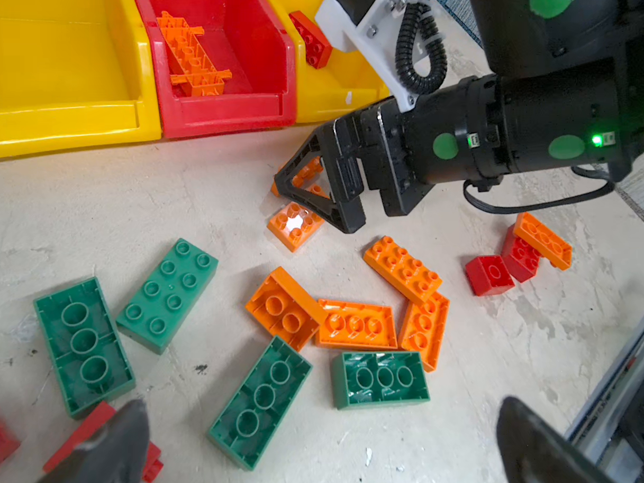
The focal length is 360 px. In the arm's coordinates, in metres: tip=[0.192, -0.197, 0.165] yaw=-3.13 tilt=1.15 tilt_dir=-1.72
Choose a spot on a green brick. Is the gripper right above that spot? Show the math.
Green brick: at (244, 426)
Going straight down, the gripper lands at: (232, 461)
Error right in the picture ≈ 0.005 m
Error up in the picture ≈ 0.016 m
Picture right, in the arm's axes = (cos(yaw), sin(yaw)) = (cos(-3.13), sin(-3.13)) = (-1.000, -0.012)
Picture up, in the arm's axes = (-sin(yaw), cos(yaw)) = (0.012, -1.000)
Move = error right × picture right + error up × picture up = 0.005 × (-1.000, -0.012) + 0.016 × (0.012, -1.000) = (-0.005, -0.016) m
Goal = tip + move = (0.192, -0.197) + (-0.005, -0.016) = (0.187, -0.213) m
Length of the move = √((-0.005)² + (-0.016)²) = 0.017 m
Lined up (within 0.02 m)? 0.017 < 0.02, so yes
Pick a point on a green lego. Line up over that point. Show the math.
Green lego: at (82, 340)
Going straight down, the gripper lands at: (232, 461)
Error right in the picture ≈ -0.091 m
Error up in the picture ≈ 0.051 m
Picture right, in the arm's axes = (cos(yaw), sin(yaw)) = (cos(-3.13), sin(-3.13)) = (-1.000, -0.012)
Picture up, in the arm's axes = (-sin(yaw), cos(yaw)) = (0.012, -1.000)
Move = error right × picture right + error up × picture up = -0.091 × (-1.000, -0.012) + 0.051 × (0.012, -1.000) = (0.092, -0.050) m
Goal = tip + move = (0.192, -0.197) + (0.092, -0.050) = (0.284, -0.247) m
Length of the move = √(0.092² + (-0.050)²) = 0.105 m
Lined up before moving (within 0.02 m)? 0.105 ≥ 0.02, so no
